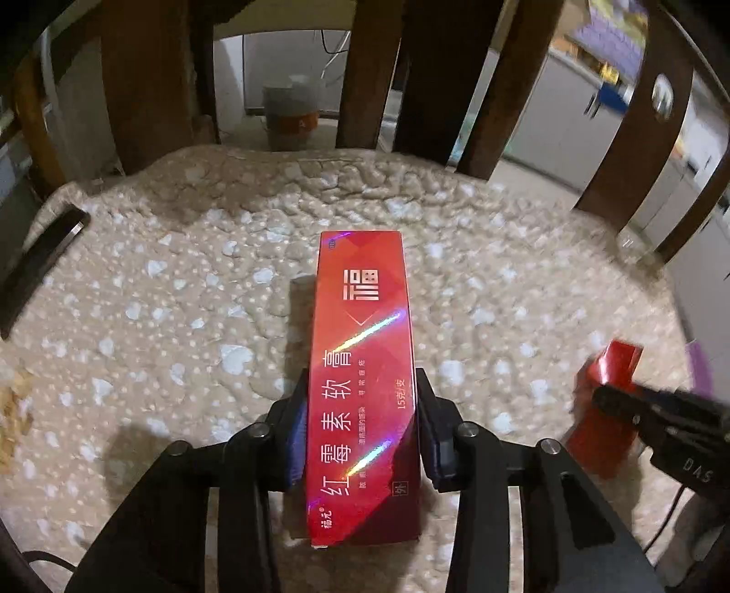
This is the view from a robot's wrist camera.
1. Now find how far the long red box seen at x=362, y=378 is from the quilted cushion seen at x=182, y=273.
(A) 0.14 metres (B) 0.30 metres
A
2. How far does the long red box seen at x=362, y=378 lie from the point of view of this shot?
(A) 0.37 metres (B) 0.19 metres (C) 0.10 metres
C
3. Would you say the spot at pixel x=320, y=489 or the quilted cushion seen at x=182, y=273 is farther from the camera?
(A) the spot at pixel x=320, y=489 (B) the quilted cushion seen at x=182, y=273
B
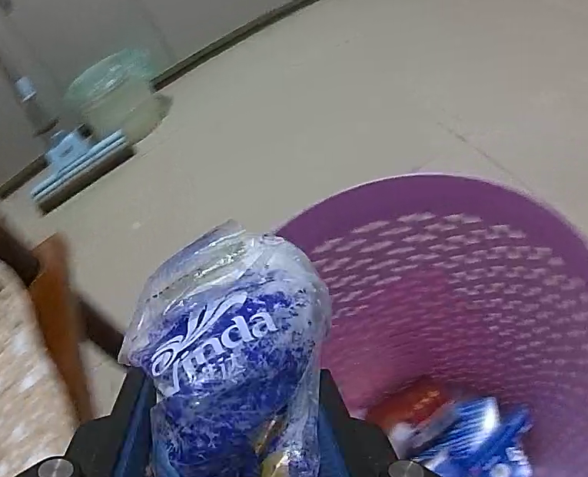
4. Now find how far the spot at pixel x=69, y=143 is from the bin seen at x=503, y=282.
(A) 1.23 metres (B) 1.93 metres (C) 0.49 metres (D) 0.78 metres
A
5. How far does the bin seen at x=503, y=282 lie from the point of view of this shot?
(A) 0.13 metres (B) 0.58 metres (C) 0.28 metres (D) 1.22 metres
C
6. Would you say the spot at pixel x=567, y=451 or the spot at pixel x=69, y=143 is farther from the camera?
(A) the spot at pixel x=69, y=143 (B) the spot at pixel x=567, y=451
A
